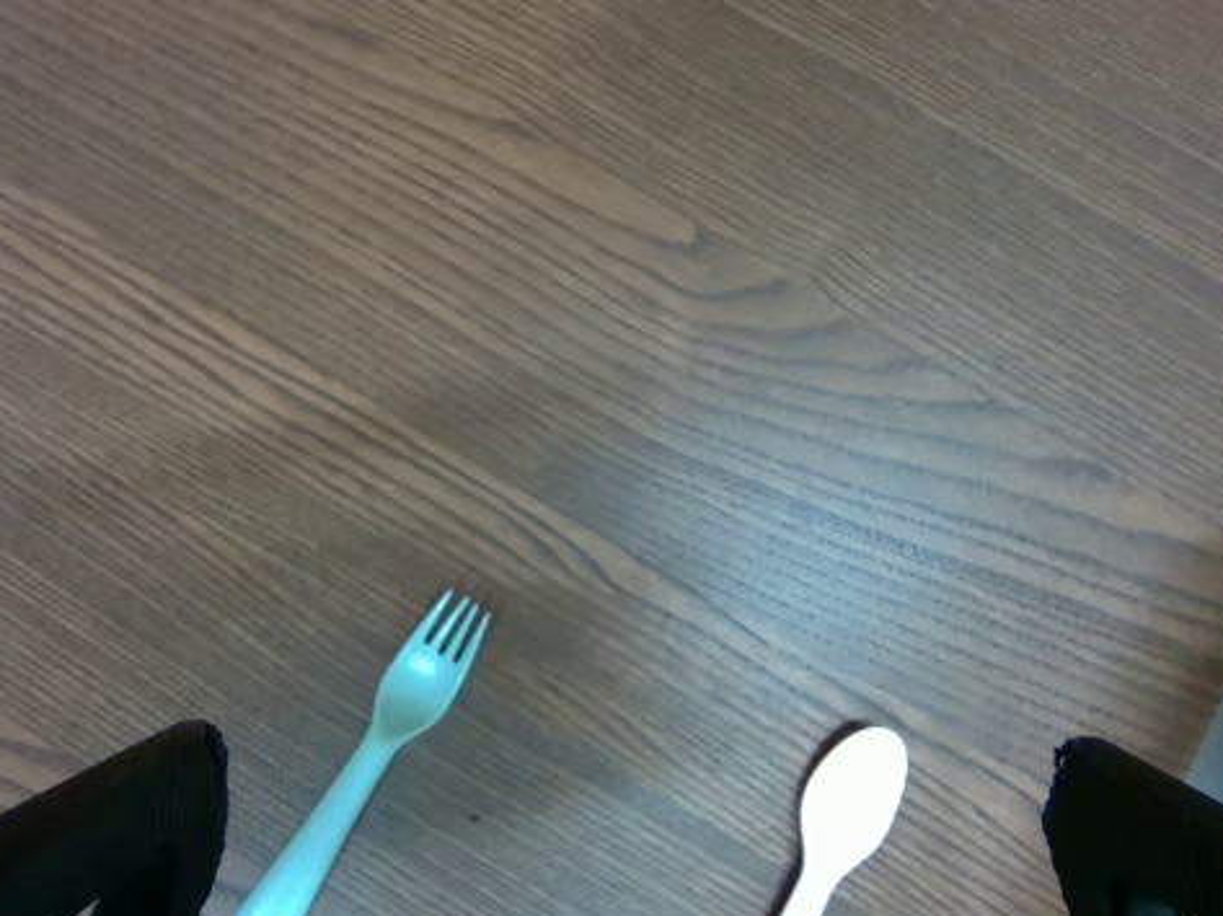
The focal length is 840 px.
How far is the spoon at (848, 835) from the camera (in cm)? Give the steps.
Actual size ≈ 3.0 cm
Endpoints: (800, 819), (878, 846)
Size in pixels = √((878 − 800)² + (846 − 819)²) = 83 px
Distance = focal length × actual size / size in pixels = 840 × 3.0 / 83 = 30.4 cm
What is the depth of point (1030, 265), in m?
0.333
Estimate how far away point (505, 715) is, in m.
0.305
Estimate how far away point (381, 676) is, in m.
0.303
